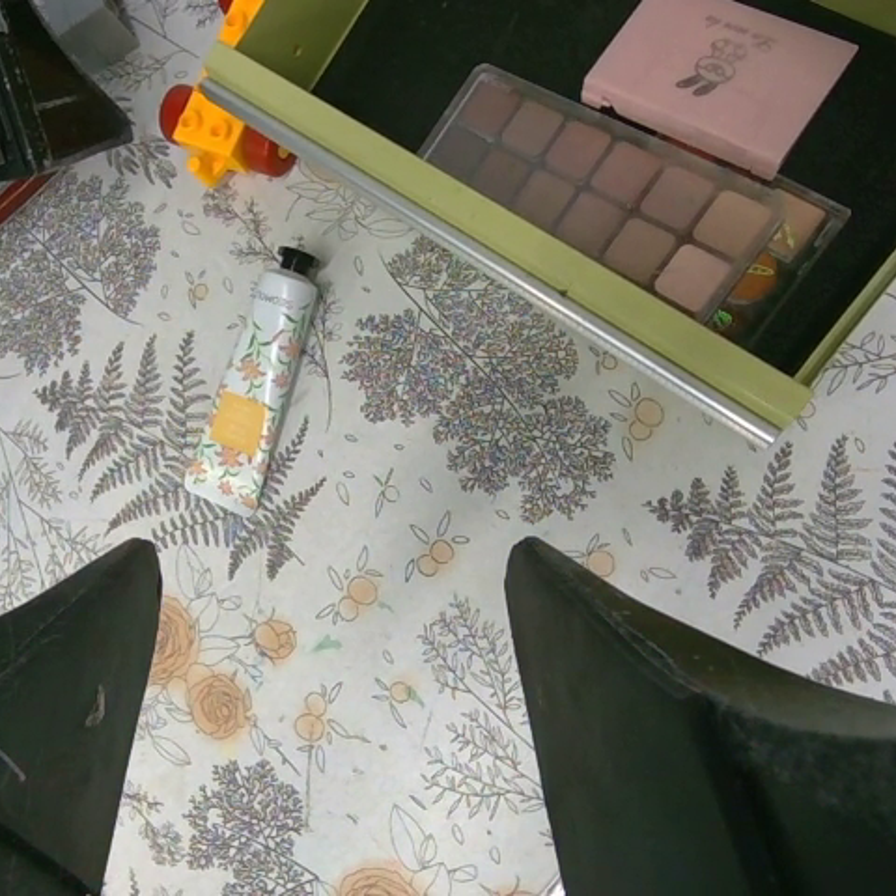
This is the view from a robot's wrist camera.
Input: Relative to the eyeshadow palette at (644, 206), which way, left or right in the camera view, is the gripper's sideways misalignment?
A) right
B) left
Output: B
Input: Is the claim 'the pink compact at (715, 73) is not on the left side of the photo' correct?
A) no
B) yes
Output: B
